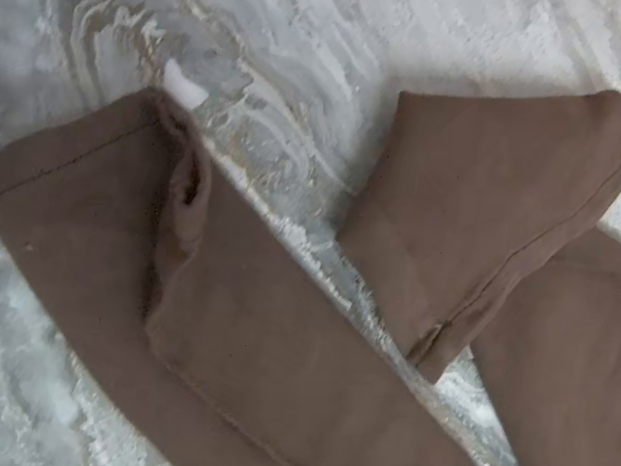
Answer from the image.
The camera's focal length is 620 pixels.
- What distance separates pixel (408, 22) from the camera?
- I'd estimate 35.2 centimetres.
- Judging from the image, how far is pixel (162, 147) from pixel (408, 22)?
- roughly 15.8 centimetres
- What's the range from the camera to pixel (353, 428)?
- 29.2 centimetres or so.
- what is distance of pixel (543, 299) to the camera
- Roughly 35.3 centimetres from the viewpoint.
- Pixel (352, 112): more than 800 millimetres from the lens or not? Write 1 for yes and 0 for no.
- 0
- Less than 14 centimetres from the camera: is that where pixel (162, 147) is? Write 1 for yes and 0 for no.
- 0
